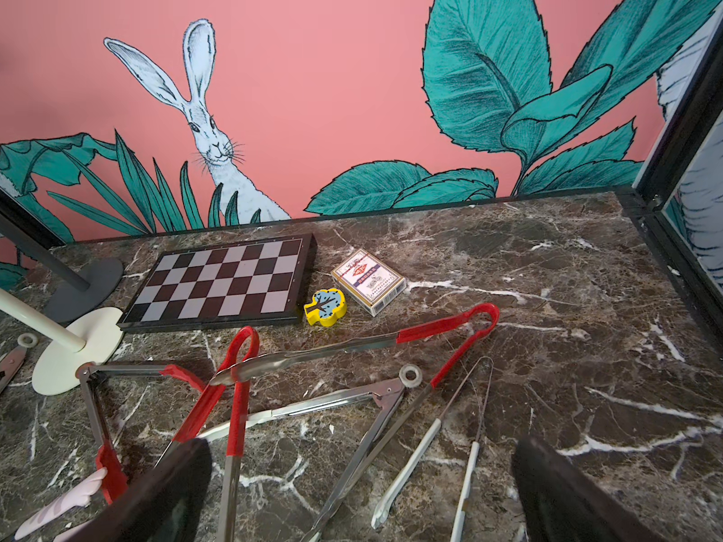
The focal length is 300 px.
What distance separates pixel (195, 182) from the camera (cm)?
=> Roughly 57.3 cm.
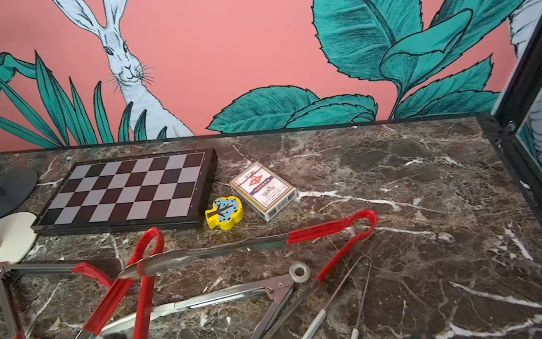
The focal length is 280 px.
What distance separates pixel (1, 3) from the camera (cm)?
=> Roughly 47.2 cm.
